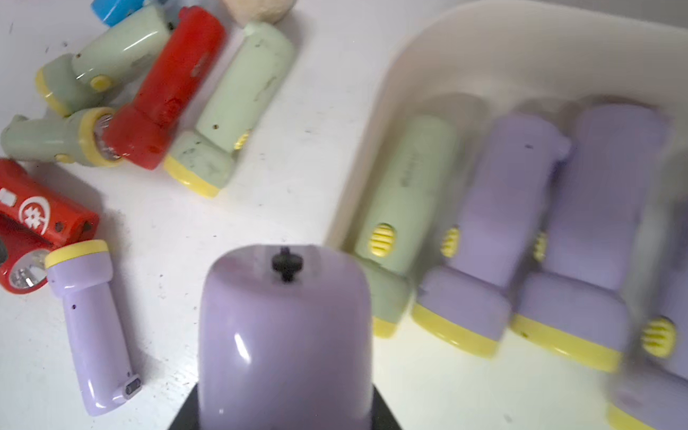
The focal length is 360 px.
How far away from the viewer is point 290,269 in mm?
71

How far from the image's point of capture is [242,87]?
0.772ft

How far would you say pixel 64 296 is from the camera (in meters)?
0.24

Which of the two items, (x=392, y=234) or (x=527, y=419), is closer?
(x=392, y=234)

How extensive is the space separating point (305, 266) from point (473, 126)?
0.667 ft

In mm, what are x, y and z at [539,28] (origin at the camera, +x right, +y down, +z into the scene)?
(89, -82, 182)

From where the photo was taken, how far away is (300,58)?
26.7 cm

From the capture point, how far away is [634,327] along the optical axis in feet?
0.74

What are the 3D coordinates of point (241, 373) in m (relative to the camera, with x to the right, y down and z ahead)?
(-0.019, 0.026, 0.063)

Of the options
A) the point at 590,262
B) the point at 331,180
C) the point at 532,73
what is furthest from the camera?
the point at 331,180

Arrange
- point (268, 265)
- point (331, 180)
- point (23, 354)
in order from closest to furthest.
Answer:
point (268, 265) → point (331, 180) → point (23, 354)

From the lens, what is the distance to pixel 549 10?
0.17 m

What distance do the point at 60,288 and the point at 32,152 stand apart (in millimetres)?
118

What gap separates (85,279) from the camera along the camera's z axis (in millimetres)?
248

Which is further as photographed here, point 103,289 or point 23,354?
point 23,354

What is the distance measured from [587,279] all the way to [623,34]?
103 mm

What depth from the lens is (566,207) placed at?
0.662ft

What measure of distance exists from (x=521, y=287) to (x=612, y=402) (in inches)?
2.54

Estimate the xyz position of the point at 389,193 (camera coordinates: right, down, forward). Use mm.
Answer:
(24, -12, 210)

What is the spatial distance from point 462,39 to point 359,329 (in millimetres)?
177

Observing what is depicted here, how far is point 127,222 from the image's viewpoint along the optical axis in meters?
0.28

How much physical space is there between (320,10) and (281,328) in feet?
0.86

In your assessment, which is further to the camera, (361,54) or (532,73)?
(361,54)
